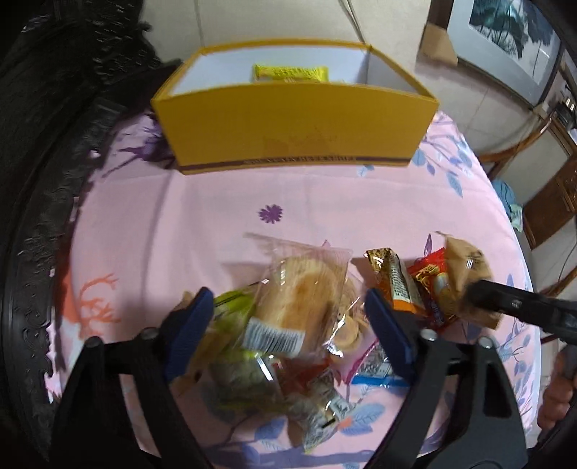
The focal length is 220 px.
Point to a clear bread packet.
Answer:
(299, 299)

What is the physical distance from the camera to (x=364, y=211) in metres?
0.250

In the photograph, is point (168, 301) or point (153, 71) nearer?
point (168, 301)

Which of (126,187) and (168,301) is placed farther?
(126,187)

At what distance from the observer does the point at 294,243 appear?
229 mm

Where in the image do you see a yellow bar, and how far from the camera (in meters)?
[289, 74], 0.326 meters

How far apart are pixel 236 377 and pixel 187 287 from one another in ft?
0.346

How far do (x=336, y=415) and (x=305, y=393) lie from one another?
33 millimetres

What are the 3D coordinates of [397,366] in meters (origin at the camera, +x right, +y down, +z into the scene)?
(0.043, 0.053, 0.067)

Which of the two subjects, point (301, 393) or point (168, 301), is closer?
point (301, 393)

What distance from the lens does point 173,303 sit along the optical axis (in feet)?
0.637

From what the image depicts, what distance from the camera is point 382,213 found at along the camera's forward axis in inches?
9.79

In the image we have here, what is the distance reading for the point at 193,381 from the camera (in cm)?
15.8

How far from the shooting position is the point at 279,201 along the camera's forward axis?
0.837 feet

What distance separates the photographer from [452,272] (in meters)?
0.125

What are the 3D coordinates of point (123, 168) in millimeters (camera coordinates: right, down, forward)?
(-277, -102, 289)

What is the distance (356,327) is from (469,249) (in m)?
0.109

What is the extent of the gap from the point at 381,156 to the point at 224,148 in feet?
0.667

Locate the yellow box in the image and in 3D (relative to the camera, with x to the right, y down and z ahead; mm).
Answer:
(296, 137), at (9, -104, 238)

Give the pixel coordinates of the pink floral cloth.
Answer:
(202,217)

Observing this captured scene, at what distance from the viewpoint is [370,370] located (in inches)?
6.09
